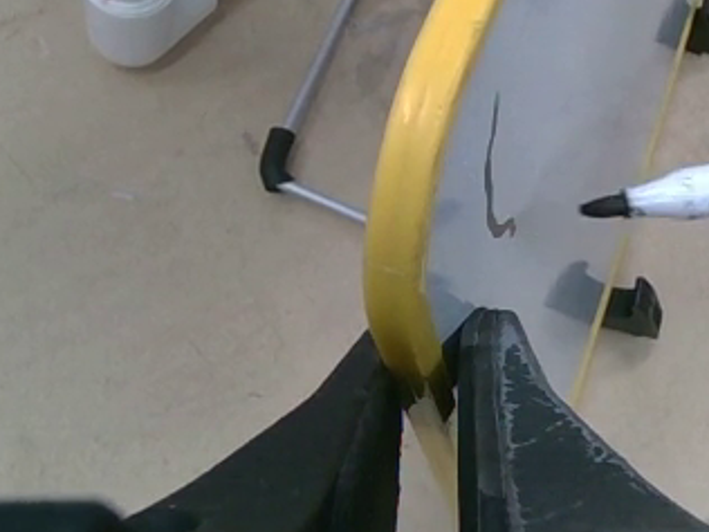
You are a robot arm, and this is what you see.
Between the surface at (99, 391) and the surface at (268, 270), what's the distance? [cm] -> 7.3cm
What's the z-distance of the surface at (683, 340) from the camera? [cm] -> 39.5cm
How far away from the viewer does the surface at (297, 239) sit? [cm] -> 39.0cm
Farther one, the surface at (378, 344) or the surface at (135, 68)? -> The surface at (135, 68)
